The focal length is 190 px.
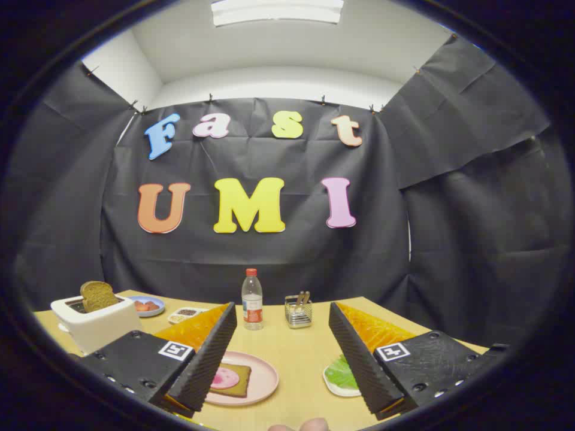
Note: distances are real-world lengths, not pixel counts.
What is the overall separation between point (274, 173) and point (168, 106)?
103.3cm

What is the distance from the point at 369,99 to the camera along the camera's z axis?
4.023ft

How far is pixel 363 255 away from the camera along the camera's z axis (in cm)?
98.7

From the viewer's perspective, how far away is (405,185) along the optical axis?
39.32 inches

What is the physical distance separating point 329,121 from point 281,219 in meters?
0.813

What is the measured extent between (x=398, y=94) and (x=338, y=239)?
1.197 m

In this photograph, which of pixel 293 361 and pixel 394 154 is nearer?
pixel 293 361

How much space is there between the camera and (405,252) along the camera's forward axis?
97.4 centimetres

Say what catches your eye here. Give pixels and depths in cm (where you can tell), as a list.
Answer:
- table (292, 353): 34.3 cm
- pink plate (262, 383)
- toaster (94, 323)
- small white tray (335, 389)

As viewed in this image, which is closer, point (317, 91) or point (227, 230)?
point (227, 230)

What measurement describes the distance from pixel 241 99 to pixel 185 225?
1.007 m

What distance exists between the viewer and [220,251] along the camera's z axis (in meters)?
0.895

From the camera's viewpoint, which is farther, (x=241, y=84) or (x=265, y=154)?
(x=241, y=84)

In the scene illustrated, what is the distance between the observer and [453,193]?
65.0 centimetres

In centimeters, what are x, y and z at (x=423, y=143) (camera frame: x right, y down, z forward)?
(74.8, -46.5, 79.6)

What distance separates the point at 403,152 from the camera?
985 millimetres

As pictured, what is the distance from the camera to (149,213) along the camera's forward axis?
0.854 metres

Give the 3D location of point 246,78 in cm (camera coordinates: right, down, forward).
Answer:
(-36.0, -135.6, 120.4)
